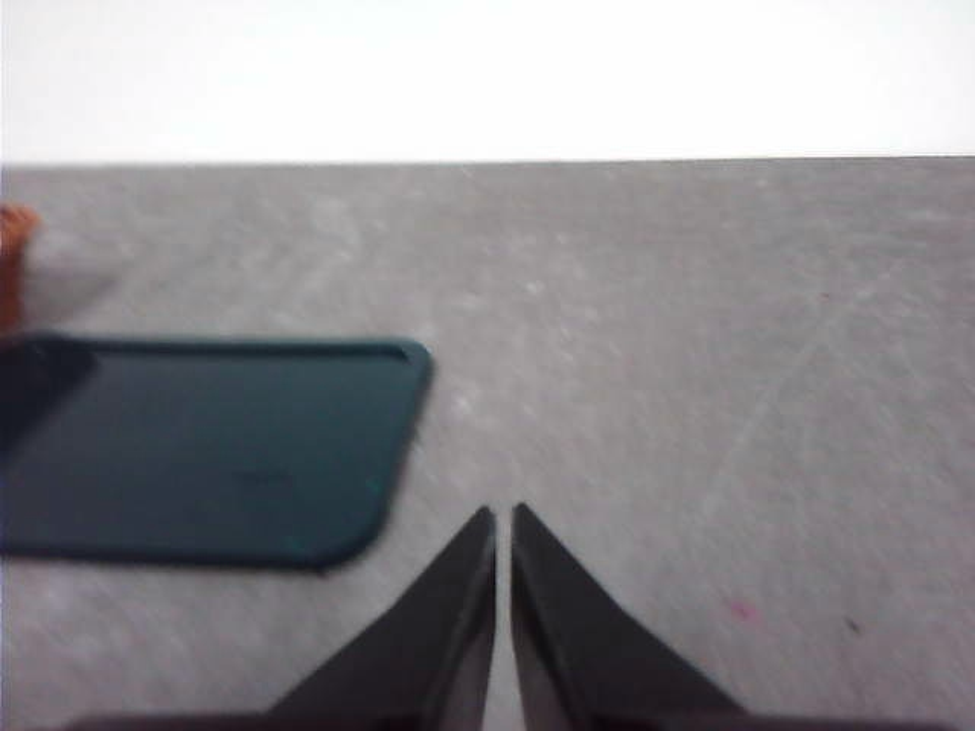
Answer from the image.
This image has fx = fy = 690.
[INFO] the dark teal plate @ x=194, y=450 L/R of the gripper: left
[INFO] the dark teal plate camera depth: 33.3 centimeters
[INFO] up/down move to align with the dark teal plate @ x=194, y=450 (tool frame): down: 8.7 centimeters
